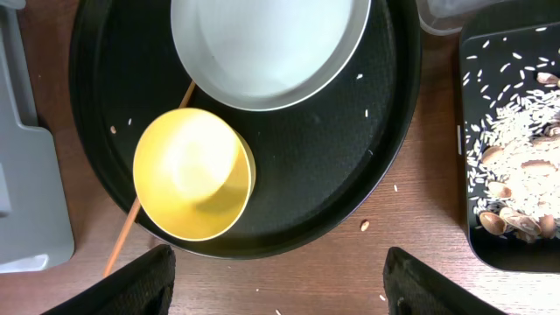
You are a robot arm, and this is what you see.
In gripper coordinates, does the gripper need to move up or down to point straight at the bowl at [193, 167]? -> down
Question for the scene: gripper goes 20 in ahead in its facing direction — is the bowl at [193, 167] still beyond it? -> no
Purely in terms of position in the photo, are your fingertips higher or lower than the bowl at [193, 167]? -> lower
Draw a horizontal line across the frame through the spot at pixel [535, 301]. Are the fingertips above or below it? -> above
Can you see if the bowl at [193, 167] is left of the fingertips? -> yes
